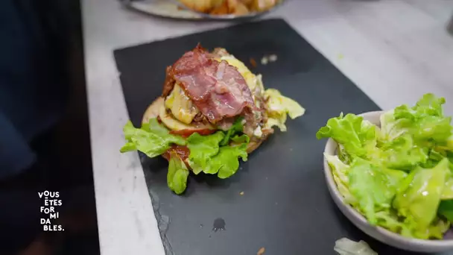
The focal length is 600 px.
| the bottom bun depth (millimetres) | 567 |
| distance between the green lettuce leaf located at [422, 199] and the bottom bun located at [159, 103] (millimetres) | 258 |
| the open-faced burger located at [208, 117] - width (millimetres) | 145 |
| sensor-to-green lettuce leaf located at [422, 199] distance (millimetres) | 420 |
